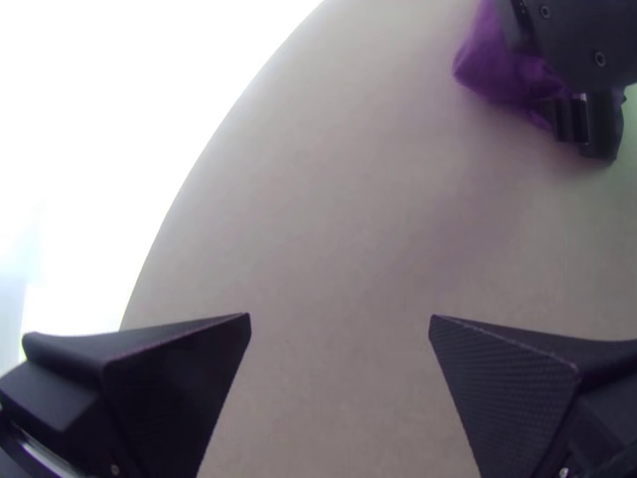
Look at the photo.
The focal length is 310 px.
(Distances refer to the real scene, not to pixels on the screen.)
How long would a straight line from the spot at (141, 42) to the spot at (299, 375) be?
I'd say 48.5 cm.

Could you figure out which of the spot at (211, 62) and the spot at (164, 14) is farther away?
The spot at (211, 62) lies farther out.

Does the camera see the spot at (299, 375) from a shorter distance than the spot at (517, 301)? Answer yes or no.
No.

If I'm looking through this camera, how far away is the spot at (442, 142)?
Around 24.9 cm.

